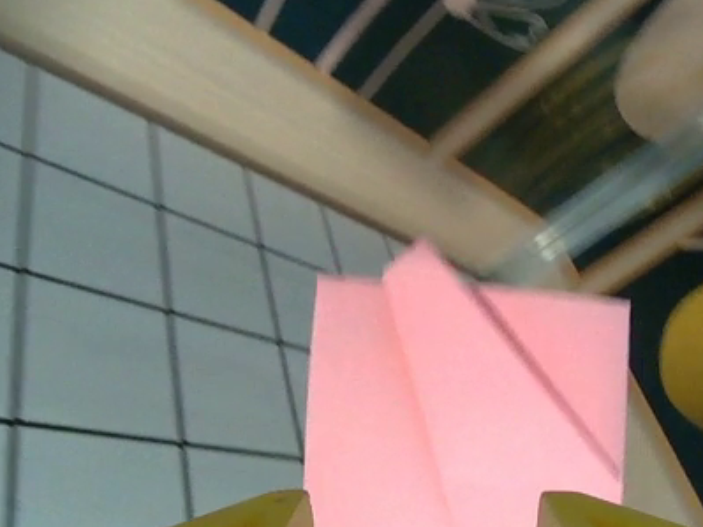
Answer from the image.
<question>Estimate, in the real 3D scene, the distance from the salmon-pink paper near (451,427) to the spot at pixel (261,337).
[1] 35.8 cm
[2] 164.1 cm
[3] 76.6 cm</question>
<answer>[1]</answer>
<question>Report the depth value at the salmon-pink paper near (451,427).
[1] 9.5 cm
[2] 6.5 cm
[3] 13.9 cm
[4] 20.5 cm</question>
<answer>[4]</answer>
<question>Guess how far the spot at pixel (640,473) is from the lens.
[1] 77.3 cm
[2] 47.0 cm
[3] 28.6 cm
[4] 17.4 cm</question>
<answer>[1]</answer>
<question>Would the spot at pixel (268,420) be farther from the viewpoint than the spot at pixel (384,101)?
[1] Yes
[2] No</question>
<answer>[2]</answer>
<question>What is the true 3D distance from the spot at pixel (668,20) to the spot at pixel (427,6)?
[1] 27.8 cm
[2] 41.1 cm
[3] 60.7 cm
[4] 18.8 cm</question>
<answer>[1]</answer>
